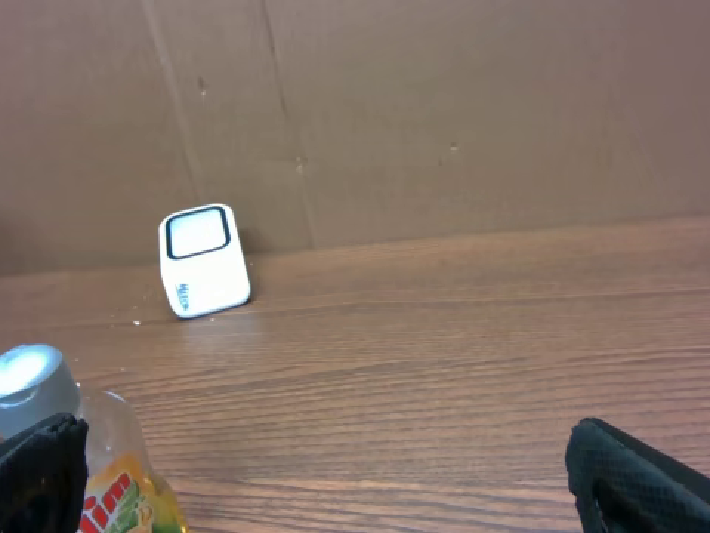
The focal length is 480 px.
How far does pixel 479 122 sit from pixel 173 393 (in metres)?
0.438

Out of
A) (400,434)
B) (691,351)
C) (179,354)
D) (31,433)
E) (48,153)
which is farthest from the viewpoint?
(48,153)

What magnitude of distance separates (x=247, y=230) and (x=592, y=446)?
2.024 feet

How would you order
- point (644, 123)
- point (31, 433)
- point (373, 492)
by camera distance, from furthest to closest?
point (644, 123)
point (373, 492)
point (31, 433)

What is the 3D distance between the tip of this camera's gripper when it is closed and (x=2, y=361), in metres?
0.163

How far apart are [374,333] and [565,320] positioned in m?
0.170

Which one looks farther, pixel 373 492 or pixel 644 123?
pixel 644 123

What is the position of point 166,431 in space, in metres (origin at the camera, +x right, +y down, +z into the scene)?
(-0.149, 0.130, 0.373)

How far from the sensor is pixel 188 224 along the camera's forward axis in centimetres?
56.4

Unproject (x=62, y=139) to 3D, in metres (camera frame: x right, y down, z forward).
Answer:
(-0.402, -0.174, 0.640)

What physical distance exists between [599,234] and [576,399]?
293 millimetres

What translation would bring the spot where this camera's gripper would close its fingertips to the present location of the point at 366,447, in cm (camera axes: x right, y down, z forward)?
(1.1, 9.1, 23.7)

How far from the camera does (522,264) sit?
0.536 meters

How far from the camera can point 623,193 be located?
1.903 feet

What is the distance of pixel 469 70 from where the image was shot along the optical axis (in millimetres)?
539

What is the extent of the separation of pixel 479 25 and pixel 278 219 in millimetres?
337

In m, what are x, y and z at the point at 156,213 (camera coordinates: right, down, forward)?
(-0.285, -0.075, 0.674)

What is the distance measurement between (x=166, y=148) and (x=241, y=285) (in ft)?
0.779

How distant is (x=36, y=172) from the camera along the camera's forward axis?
0.670m

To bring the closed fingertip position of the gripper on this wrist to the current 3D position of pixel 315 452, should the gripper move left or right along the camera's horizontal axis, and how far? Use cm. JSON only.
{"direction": "left", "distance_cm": 2.4}

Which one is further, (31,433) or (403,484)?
(403,484)

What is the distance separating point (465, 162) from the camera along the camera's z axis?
1.924 feet

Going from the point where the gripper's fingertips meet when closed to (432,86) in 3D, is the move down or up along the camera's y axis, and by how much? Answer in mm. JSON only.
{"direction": "up", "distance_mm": 241}

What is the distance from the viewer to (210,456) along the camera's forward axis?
1.125 feet

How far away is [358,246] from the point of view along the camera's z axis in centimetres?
64.6

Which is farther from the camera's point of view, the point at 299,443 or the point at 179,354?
the point at 179,354

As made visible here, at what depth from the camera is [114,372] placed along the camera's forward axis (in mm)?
457
